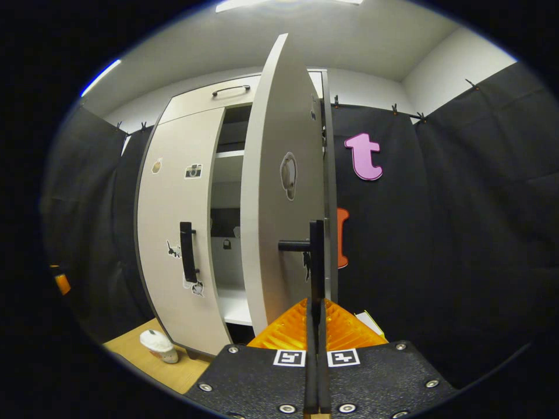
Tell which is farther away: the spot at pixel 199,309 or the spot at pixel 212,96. the spot at pixel 212,96
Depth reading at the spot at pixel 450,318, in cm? 43.6 centimeters
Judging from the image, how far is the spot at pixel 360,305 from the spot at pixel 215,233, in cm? 76.5 centimeters
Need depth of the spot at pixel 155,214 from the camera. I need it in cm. 40.7 centimeters
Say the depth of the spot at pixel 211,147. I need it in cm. 40.3 centimeters
